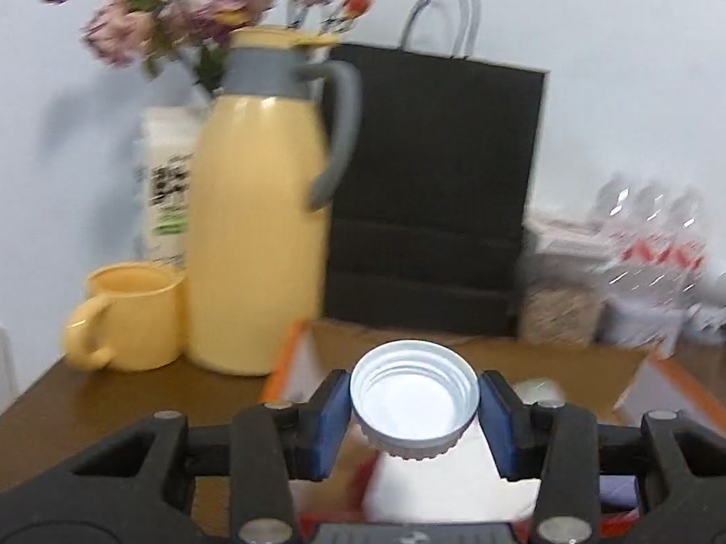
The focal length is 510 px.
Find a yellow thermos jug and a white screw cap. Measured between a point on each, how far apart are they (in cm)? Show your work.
Yellow thermos jug: at (262, 225), depth ~ 41.9 cm
White screw cap: at (415, 399), depth ~ 14.1 cm
Offset across the image ~ 14.6 cm
Depth offset = 41.9 - 14.1 = 27.8 cm
Total distance = sqrt(offset across the image**2 + depth offset**2) = sqrt(14.6**2 + 27.8**2) = 31.4 cm
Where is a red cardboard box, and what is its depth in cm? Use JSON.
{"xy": [687, 396], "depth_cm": 37.4}
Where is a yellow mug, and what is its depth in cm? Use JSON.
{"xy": [129, 317], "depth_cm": 39.7}
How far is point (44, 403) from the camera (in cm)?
33.0
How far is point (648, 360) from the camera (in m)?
0.443
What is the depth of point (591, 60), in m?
0.654
